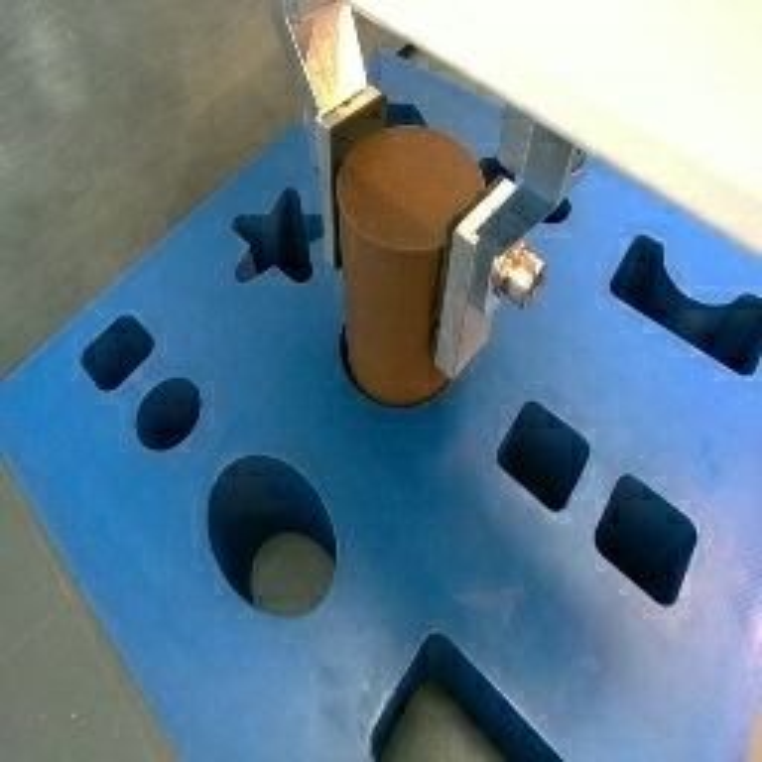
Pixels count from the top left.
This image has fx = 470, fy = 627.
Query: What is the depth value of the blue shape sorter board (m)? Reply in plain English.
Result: 0.134 metres or so.
